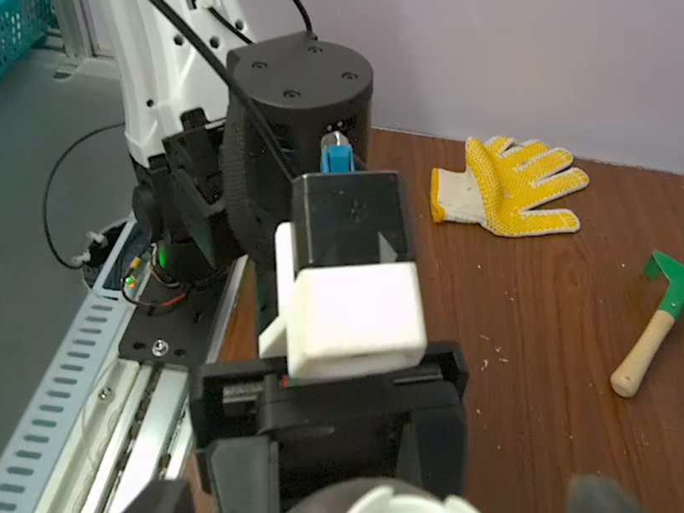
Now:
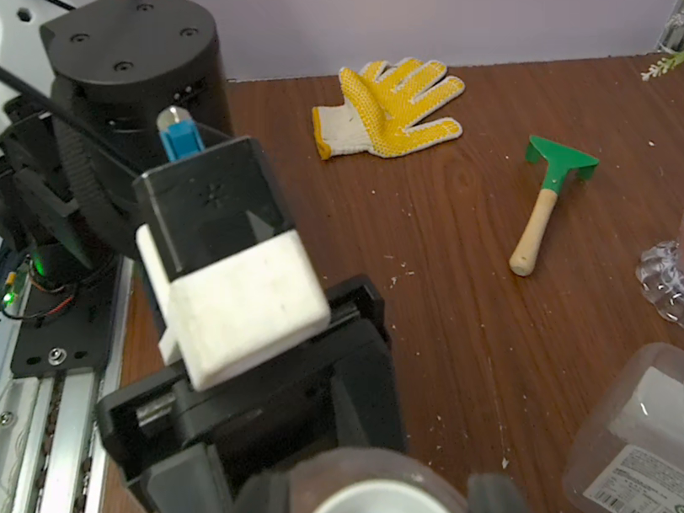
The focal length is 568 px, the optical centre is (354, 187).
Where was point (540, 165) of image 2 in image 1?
[659, 283]
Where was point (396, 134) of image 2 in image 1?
[511, 214]
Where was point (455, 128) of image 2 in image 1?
[572, 222]
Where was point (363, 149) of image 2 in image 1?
[476, 221]
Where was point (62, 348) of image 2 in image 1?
[166, 341]
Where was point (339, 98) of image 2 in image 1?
[460, 164]
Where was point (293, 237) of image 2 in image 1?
moved
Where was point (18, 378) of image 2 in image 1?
[122, 358]
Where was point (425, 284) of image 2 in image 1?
[518, 377]
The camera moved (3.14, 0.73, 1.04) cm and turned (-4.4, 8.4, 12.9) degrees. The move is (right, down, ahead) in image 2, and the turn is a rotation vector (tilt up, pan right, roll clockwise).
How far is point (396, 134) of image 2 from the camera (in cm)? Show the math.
In image 1: (511, 214)
Lens distortion: small
Corrected for the turn = (511, 214) rotated by (4.4, -8.4, -12.9) degrees = (422, 145)
Disparity in x = 422 - 396 = 26 px
Pixels from centre = 422 - 354 = 68 px
Depth = (focal length · move right - pixels from centre · move ahead) / disparity = (568 · 3.14 - 68 · 1.04) / 26 = (1783.52 - 70.72) / 26 = 1712.8 / 26 = 65.9 cm
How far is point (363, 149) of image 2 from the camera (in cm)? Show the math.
In image 1: (476, 221)
Lens distortion: small
Corrected for the turn = (476, 221) rotated by (4.4, -8.4, -12.9) degrees = (391, 159)
Disparity in x = 391 - 363 = 28 px
Pixels from centre = 391 - 354 = 37 px
Depth = (focal length · move right - pixels from centre · move ahead) / disparity = (568 · 3.14 - 37 · 1.04) / 28 = (1783.52 - 38.48) / 28 = 1745.04 / 28 = 62.3 cm
